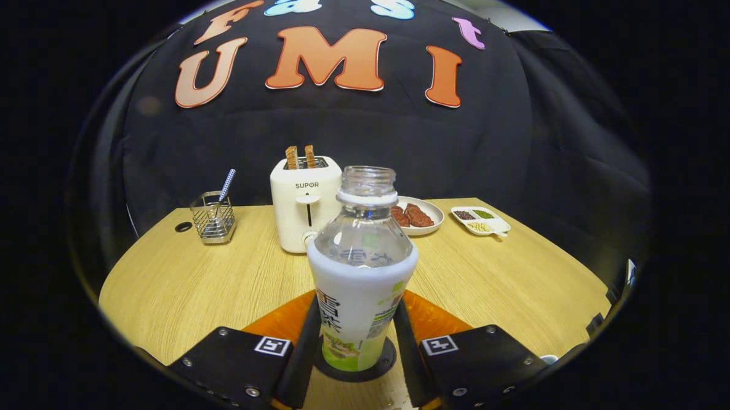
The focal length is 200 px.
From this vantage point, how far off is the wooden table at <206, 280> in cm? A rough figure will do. 23 cm
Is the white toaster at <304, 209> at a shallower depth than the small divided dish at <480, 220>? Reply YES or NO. YES
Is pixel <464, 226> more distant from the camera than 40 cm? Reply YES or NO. YES
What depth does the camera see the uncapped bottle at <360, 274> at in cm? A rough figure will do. 8 cm
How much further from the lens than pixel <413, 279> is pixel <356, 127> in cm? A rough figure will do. 26 cm
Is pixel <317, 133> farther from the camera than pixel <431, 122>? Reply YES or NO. NO
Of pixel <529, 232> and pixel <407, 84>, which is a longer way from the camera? pixel <407, 84>
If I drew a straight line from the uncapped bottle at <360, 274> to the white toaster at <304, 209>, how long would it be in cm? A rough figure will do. 26 cm
